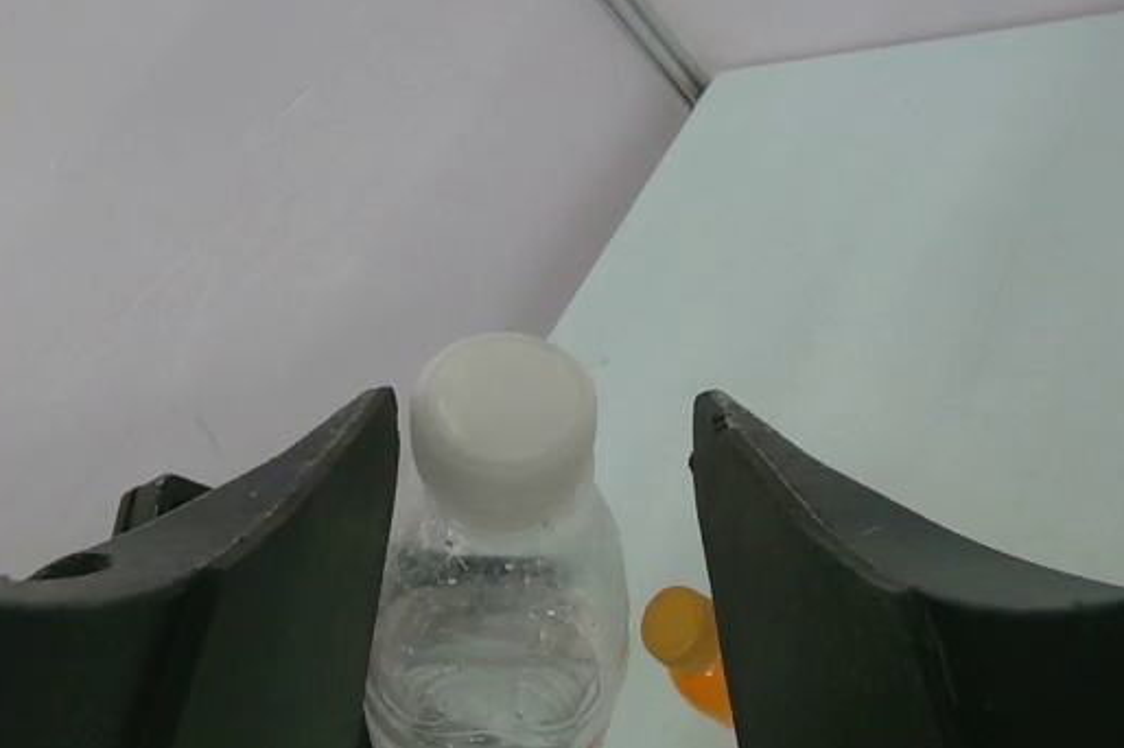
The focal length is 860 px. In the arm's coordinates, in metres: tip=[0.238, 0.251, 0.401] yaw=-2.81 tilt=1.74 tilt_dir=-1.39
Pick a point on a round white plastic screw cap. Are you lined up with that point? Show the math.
Round white plastic screw cap: pixel (504, 403)
Spot straight below the gripper: (564, 428)
Gap right in the picture ≈ -0.008 m
Gap up in the picture ≈ 0.006 m
Picture right, in the arm's axes = (cos(yaw), sin(yaw)) = (cos(-2.81), sin(-2.81)) = (-0.946, -0.326)
Picture up, in the arm's axes = (-sin(yaw), cos(yaw)) = (0.326, -0.946)
Move = gap right × picture right + gap up × picture up = -0.008 × (-0.946, -0.326) + 0.006 × (0.326, -0.946) = (0.010, -0.003) m
New position = tip + move = (0.238, 0.251) + (0.010, -0.003) = (0.248, 0.248) m
Distance to move = √(0.010² + (-0.003)²) = 0.010 m
Lined up (within 0.02 m)? 0.010 < 0.02, so yes
